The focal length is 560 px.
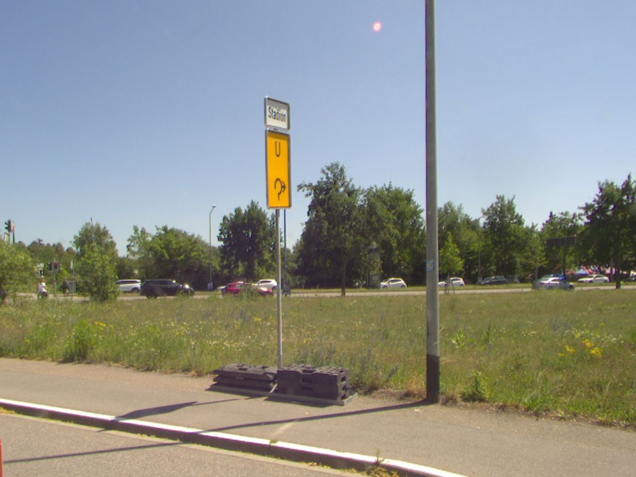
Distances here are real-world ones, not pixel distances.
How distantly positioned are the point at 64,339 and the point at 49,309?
10436 mm

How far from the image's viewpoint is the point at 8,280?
82.6ft

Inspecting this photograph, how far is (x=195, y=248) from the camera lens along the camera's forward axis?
67145 mm

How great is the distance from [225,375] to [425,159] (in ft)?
11.6

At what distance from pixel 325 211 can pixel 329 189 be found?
173 centimetres

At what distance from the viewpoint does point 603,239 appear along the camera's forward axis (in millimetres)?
58301

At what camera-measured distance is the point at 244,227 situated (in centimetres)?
6792

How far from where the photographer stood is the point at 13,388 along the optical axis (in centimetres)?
715

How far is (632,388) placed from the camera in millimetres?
6922

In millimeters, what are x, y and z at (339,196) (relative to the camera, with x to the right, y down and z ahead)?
(1608, -3258, 46548)

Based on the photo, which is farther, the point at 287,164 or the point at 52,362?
the point at 52,362

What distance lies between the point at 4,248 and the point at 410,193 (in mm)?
58976

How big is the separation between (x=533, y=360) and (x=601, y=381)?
8.51 ft

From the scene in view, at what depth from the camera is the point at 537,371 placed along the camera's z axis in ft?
25.6

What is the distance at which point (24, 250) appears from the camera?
1054 inches

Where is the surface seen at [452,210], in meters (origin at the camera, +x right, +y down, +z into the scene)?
(18.52, -3.68, 82.61)

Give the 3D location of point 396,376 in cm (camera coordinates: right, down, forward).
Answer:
(100, 172, 735)

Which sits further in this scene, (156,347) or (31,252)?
(31,252)

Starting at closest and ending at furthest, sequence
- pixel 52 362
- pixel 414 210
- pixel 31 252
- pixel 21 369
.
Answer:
pixel 21 369 < pixel 52 362 < pixel 31 252 < pixel 414 210

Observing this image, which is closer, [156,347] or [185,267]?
[156,347]

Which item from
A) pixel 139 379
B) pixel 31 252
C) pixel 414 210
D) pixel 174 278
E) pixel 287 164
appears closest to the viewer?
pixel 287 164

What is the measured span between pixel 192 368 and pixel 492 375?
4.19m

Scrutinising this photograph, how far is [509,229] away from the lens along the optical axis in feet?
275
